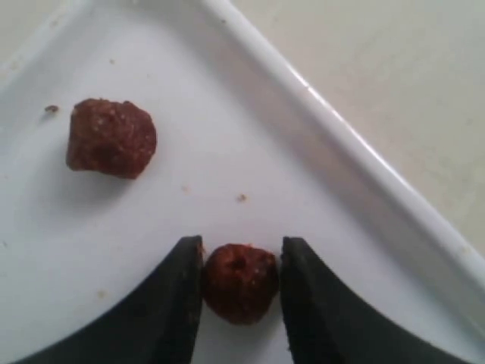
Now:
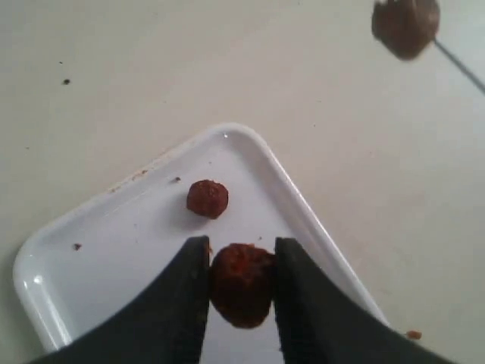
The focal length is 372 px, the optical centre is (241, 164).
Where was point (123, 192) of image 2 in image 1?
out of view
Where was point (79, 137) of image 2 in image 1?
out of view
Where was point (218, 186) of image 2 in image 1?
[117, 108]
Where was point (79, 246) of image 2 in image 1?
out of view
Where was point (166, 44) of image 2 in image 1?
out of view
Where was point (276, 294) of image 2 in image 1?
on the gripper
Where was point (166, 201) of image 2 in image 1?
[40, 158]
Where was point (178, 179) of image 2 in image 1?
[54, 109]
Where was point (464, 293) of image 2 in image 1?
out of view
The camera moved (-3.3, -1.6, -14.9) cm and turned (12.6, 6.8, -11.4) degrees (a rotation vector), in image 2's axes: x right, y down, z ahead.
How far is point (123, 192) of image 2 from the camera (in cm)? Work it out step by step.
Match in image 1: out of view, so can't triangulate
Depth ≈ 26.7 cm
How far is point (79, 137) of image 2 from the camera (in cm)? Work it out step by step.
Match in image 1: out of view, so can't triangulate
Depth ≈ 28.1 cm
